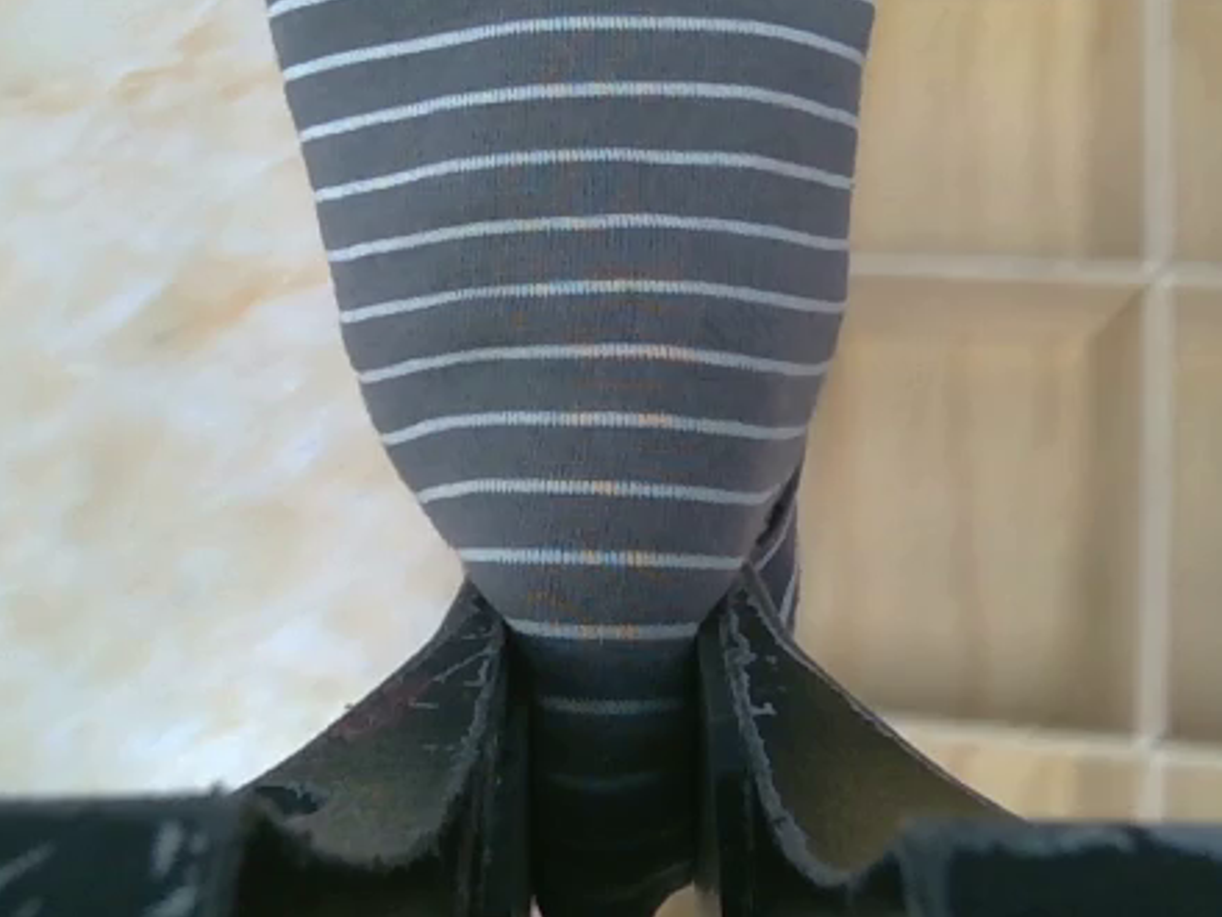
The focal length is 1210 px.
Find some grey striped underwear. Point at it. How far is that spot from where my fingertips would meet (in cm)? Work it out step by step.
Where the fingertips would meet: at (629, 569), depth ≈ 14.9 cm
Grey striped underwear: at (576, 76), depth ≈ 11.1 cm
Forward = object depth − fingertip depth = 11.1 − 14.9 = -3.8 cm
Right of the fingertips ≈ -0.4 cm
Down from the fingertips ≈ -5.1 cm
Distance = √(forward² + right² + down²) = √((-3.8)² + (-0.4)² + (-5.1)²) = 6.4 cm
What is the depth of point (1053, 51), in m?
0.349
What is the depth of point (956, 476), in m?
0.320
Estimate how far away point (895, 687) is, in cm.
30.9
